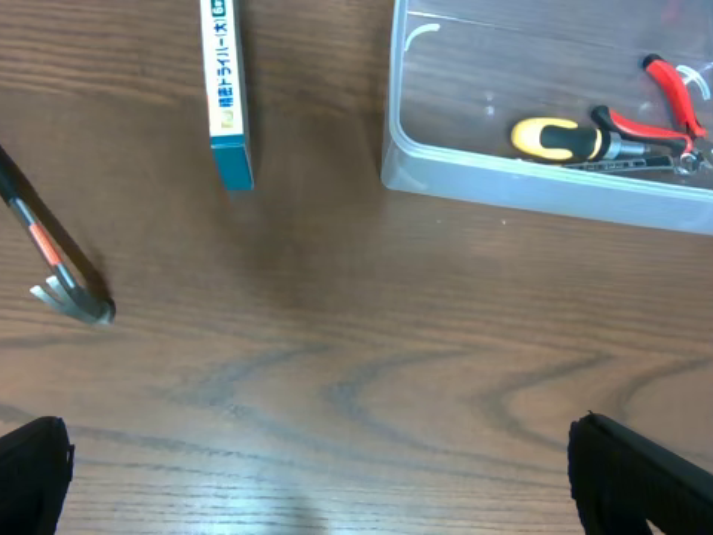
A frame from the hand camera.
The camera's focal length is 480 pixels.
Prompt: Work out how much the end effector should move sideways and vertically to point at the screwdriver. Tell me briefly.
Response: Adjust 165 mm right and 0 mm up.

